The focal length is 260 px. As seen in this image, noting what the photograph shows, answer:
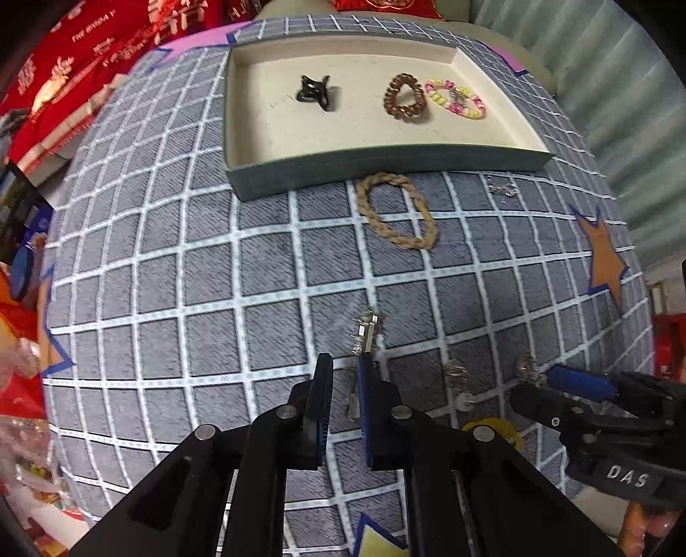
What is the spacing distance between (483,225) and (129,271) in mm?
262

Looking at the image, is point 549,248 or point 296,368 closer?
point 296,368

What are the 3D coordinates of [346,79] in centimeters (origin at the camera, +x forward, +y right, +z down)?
(20.1, 0.0, -21.3)

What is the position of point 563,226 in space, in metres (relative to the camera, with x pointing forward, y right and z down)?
(0.195, 0.220, -0.068)

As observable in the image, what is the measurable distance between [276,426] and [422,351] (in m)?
0.11

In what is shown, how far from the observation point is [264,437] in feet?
0.20

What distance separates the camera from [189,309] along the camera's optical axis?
5.57 inches

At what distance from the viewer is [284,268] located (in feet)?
0.50

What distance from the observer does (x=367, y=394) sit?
9.0cm

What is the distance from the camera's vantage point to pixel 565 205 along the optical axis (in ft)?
0.67

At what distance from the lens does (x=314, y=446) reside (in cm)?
6.5

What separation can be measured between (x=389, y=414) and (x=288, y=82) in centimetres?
27.8

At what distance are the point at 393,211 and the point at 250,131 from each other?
13.1 centimetres

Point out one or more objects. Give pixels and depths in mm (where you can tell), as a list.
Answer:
- cream-lined tray (386, 158): 156 mm
- braided tan hair band (398, 214)
- brown spiral hair tie (403, 98)
- silver hair clip (366, 334): 150 mm

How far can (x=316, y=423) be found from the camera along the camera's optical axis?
72mm

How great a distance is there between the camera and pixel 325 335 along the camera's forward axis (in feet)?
0.49

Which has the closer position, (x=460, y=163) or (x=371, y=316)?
(x=371, y=316)

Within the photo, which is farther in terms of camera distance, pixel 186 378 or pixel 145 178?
pixel 145 178
